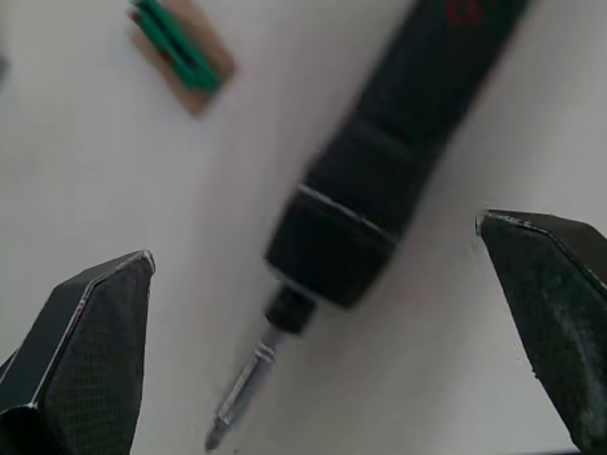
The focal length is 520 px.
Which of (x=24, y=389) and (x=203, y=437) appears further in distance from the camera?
(x=203, y=437)

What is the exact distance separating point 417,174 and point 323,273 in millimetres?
42

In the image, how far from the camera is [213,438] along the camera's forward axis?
0.18 metres

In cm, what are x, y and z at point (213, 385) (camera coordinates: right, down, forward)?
(-3.3, 5.7, 18.6)

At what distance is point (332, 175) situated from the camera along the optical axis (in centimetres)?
15.7

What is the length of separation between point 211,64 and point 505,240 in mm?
141

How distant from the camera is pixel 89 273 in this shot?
86mm

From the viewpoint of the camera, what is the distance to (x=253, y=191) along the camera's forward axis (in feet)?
0.63

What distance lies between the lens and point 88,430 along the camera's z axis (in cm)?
6.8

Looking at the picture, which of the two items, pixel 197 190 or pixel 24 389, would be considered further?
pixel 197 190

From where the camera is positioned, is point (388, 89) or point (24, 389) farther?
point (388, 89)

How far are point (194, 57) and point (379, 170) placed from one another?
0.09m

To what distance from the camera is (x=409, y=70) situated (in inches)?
6.05

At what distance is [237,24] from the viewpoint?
0.20 meters

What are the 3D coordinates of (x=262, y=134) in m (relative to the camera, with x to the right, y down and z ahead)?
(-0.015, -0.035, 0.193)

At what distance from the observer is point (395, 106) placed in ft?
0.51

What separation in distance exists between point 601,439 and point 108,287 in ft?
0.24

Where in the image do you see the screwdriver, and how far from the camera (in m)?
(423, 137), 0.156 m
